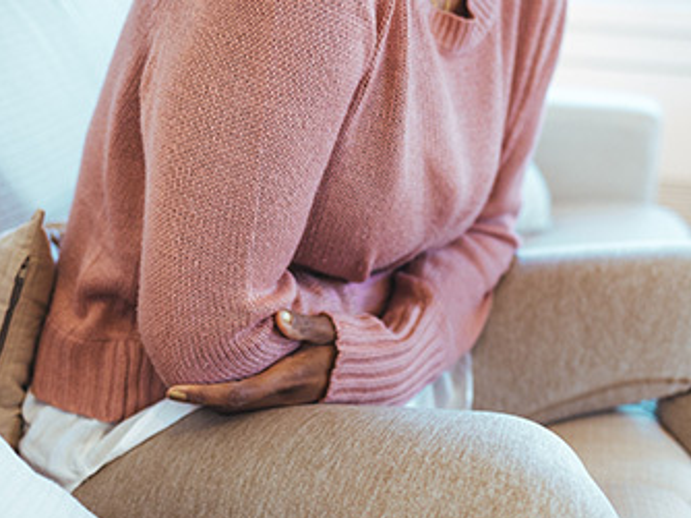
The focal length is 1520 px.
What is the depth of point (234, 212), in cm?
166.3
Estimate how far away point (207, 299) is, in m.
1.68
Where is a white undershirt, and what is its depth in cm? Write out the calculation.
Position in the image: (110, 442)
Opposite edges: (19, 446), (470, 384)
Size in pixels = sqrt((470 - 19)^2 + (446 - 384)^2) = 455 px
True size: about 54.1 cm
Distance from the camera = focal length * true size / size in pixels = 1520 * 54.1 / 455 = 180.7 cm
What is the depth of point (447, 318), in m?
2.05
